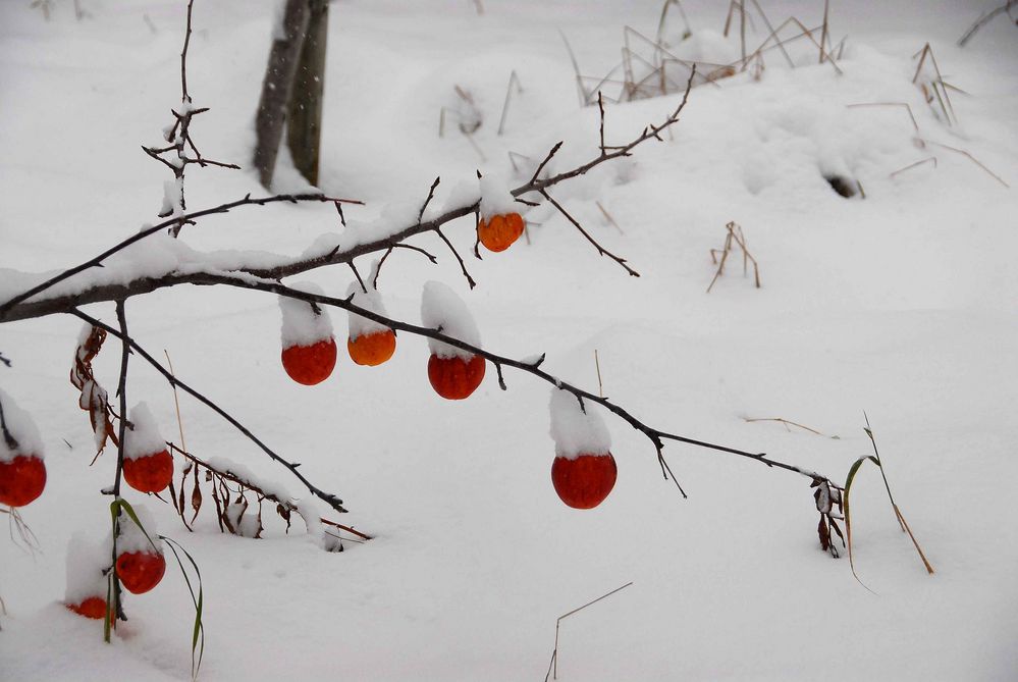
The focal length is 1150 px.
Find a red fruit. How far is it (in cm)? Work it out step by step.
Pixel: (584, 479)
Edge pixels: (554, 485), (618, 472)
Span in the image = sqrt((618 - 554)**2 + (485 - 472)**2) = 65 px
Real span ~ 5.8 cm
Distance from the camera = focal length * real span / span in the image = 1150 * 5.8 / 65 = 102.6 cm
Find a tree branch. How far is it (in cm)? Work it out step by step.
Pixel: (215, 408)
Edge pixels: (72, 310), (345, 510)
Span in the image = sqrt((345 - 72)**2 + (510 - 310)**2) = 338 px
Real span ~ 31.6 cm
Distance from the camera = focal length * real span / span in the image = 1150 * 31.6 / 338 = 107.5 cm
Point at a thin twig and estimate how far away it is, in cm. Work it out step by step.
Pixel: (589, 237)
Edge pixels: (540, 191), (638, 276)
Span in the image = sqrt((638 - 540)**2 + (276 - 191)**2) = 130 px
Real span ~ 12.1 cm
Distance from the camera = focal length * real span / span in the image = 1150 * 12.1 / 130 = 107.0 cm
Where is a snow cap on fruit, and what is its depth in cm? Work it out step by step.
Pixel: (447, 320)
Edge pixels: (429, 281), (467, 359)
Span in the image = sqrt((467 - 429)**2 + (359 - 281)**2) = 87 px
Real span ~ 7.7 cm
Distance from the camera = focal length * real span / span in the image = 1150 * 7.7 / 87 = 101.8 cm
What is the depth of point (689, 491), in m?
1.433
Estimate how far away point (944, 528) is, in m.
1.296
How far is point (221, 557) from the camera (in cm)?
130.0
